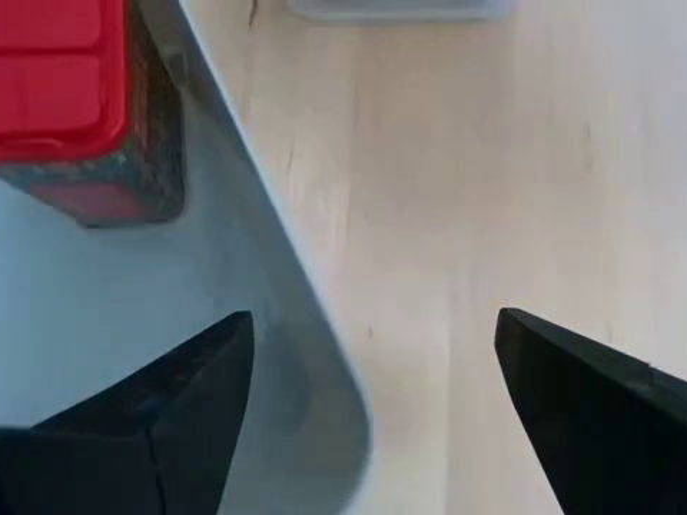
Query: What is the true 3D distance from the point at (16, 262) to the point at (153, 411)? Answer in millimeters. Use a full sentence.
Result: The direct distance between the point at (16, 262) and the point at (153, 411) works out to 163 mm.
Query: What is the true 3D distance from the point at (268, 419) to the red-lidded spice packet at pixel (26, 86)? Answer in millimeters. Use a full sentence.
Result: The direct distance between the point at (268, 419) and the red-lidded spice packet at pixel (26, 86) works out to 139 mm.
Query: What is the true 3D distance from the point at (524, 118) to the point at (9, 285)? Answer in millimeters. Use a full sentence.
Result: The direct distance between the point at (524, 118) and the point at (9, 285) works out to 239 mm.
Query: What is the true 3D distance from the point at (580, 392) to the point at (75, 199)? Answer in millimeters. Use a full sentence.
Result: The direct distance between the point at (580, 392) and the point at (75, 199) works out to 155 mm.
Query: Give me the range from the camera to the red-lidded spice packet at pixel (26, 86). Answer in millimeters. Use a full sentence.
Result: The z-distance from the camera to the red-lidded spice packet at pixel (26, 86) is 115 mm.
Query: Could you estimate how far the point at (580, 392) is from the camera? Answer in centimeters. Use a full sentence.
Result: In this image, the depth of the point at (580, 392) is roughly 7.8 cm.
